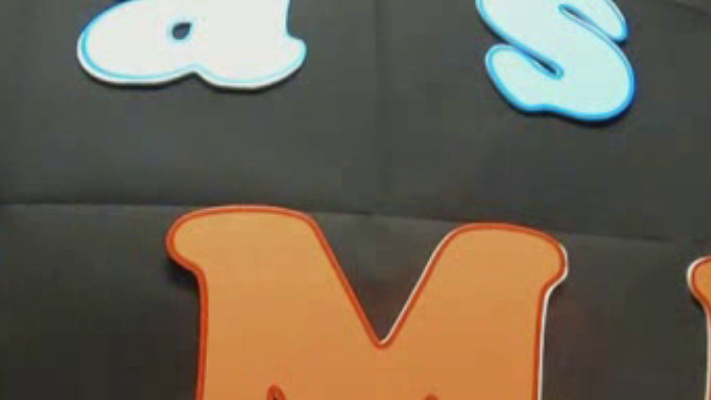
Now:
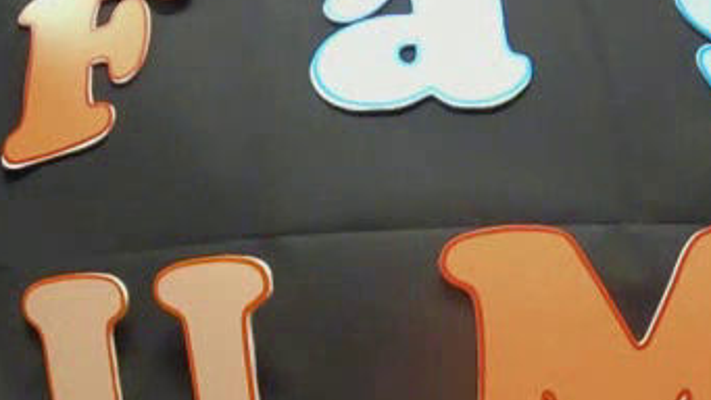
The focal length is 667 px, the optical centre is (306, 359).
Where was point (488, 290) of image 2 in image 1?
[216, 273]
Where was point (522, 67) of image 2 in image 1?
[295, 52]
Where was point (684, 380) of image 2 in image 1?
[431, 385]
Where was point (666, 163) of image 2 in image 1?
[432, 158]
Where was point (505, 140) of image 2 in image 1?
[266, 123]
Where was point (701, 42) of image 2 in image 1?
[494, 43]
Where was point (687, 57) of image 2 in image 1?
[476, 56]
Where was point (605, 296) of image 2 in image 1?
[346, 289]
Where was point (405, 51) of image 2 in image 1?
[179, 28]
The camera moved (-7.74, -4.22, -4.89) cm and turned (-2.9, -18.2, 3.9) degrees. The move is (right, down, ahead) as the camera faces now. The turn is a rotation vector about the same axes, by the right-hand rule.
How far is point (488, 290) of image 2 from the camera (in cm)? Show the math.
Same point in image 1: (216, 273)
Lens distortion: too large to triangulate
Depth ≈ 63.1 cm
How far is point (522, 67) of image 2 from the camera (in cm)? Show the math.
Same point in image 1: (295, 52)
Lens distortion: too large to triangulate
Depth ≈ 66.7 cm
